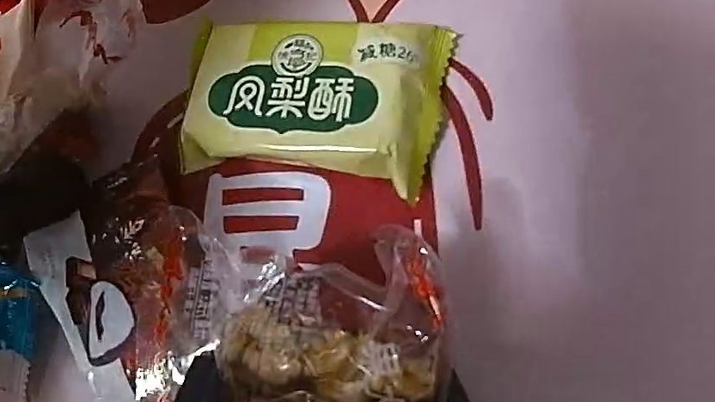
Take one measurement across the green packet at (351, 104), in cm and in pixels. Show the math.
Real size ≈ 6.8 cm
Edge pixels: (193, 83), (442, 117)
Size in the image = √((442 − 193)² + (117 − 83)²) = 251 px
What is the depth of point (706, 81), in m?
0.118
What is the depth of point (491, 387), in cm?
12.4
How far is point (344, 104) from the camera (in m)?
0.126
